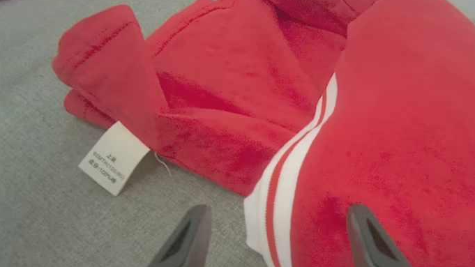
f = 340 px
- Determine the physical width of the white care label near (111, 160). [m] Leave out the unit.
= 0.031
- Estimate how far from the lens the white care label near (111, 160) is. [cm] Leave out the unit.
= 18.3
